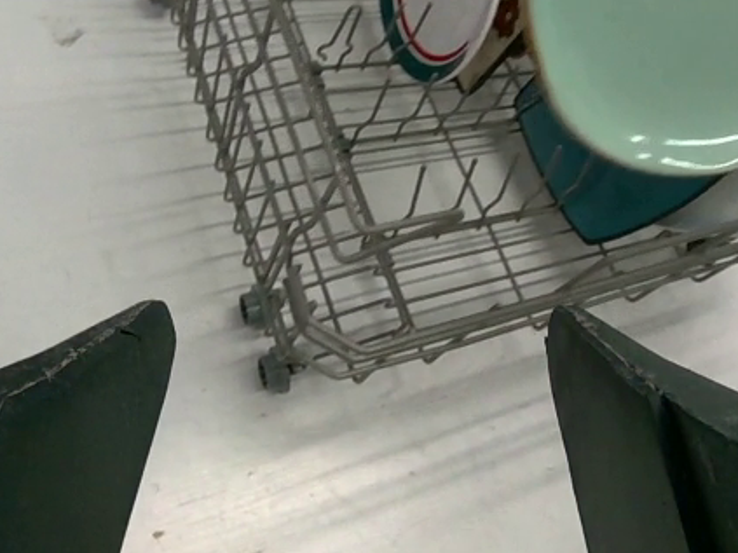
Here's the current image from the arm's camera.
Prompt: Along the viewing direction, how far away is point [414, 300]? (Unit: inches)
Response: 23.1in

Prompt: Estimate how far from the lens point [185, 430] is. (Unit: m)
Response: 0.500m

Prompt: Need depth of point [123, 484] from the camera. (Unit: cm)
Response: 12.7cm

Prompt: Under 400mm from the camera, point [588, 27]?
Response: yes

